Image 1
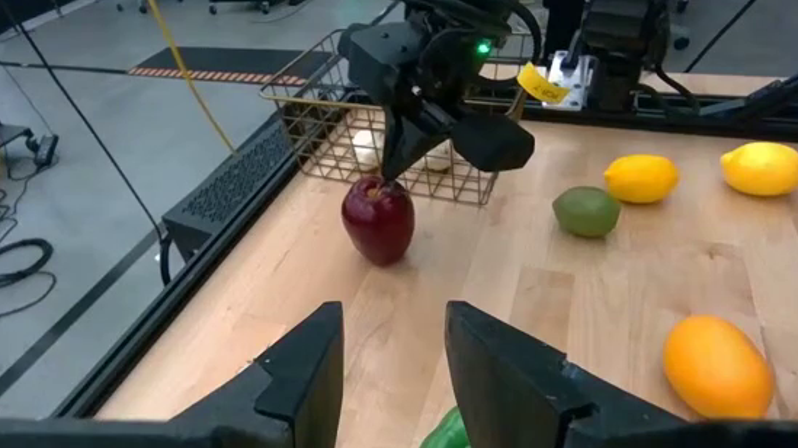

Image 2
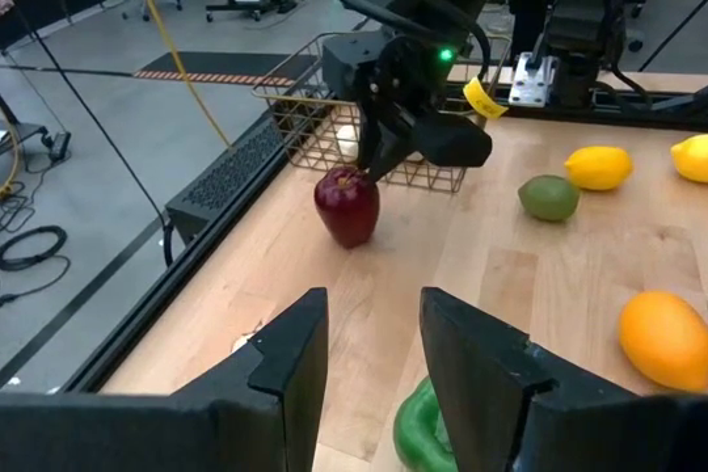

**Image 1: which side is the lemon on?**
Right.

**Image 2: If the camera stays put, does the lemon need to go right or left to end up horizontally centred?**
Left.

